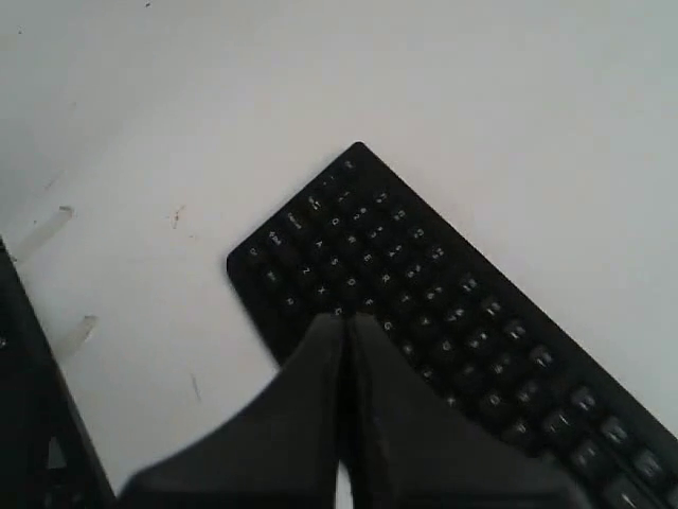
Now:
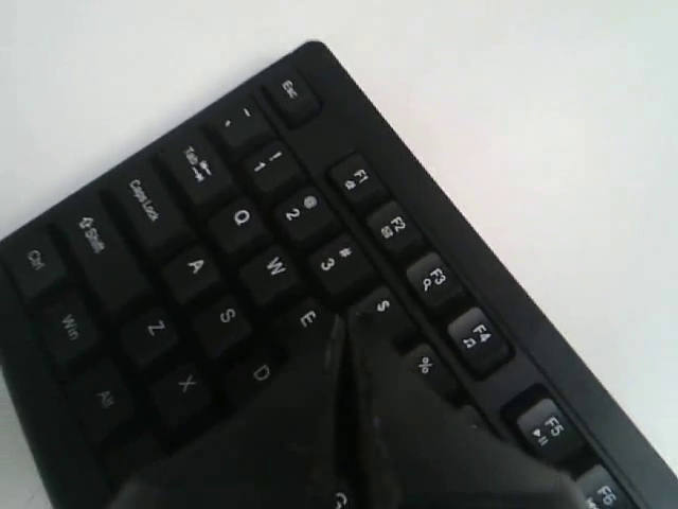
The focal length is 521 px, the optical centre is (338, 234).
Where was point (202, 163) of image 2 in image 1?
[316, 202]
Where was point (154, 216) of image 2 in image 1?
[299, 227]
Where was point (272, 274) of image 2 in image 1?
[350, 242]
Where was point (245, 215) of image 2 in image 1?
[336, 220]
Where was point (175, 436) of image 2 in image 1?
[320, 310]
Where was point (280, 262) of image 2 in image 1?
[353, 237]
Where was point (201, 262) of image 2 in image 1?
[321, 242]
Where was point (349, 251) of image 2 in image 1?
[381, 228]
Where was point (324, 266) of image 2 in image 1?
[372, 236]
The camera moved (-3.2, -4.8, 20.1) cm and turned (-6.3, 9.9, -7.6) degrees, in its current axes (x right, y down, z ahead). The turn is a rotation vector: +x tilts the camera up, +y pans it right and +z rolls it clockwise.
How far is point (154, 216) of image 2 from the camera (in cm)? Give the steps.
In image 1: (299, 227)
Lens distortion: small
Corrected for the turn = (299, 227) rotated by (6.3, -9.9, 7.6) degrees = (211, 157)
Shift in y = 157 - 216 = -59 px
Pixels from centre = 157 - 234 = -77 px
Depth = (focal length * move down - pixels from centre * move ahead) / shift = (521 * (-4.8) - (-77) * 20.1) / (-59) = (-2500.8 - (-1547.7)) / (-59) = -953.1 / (-59) = 16.2 cm
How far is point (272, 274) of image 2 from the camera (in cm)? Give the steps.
In image 1: (350, 242)
Lens distortion: small
Corrected for the turn = (350, 242) rotated by (6.3, -9.9, 7.6) degrees = (262, 180)
Shift in y = 180 - 274 = -94 px
Pixels from centre = 180 - 234 = -54 px
Depth = (focal length * move down - pixels from centre * move ahead) / shift = (521 * (-4.8) - (-54) * 20.1) / (-94) = (-2500.8 - (-1085.4)) / (-94) = -1415.4 / (-94) = 15.1 cm
